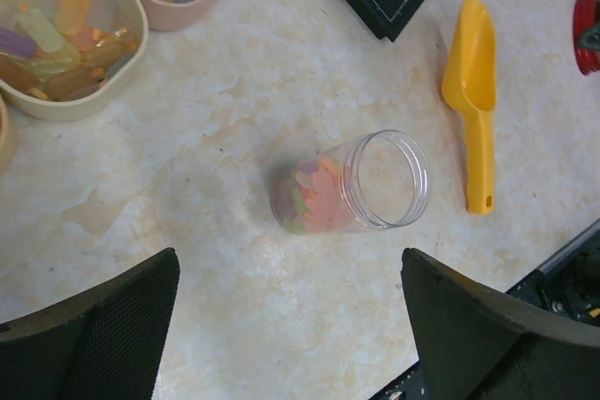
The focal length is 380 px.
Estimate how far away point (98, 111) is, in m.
0.273
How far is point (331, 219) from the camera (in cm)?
27.1
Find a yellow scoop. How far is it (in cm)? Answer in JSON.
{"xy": [470, 69], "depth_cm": 41.1}
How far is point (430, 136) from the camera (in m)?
0.425
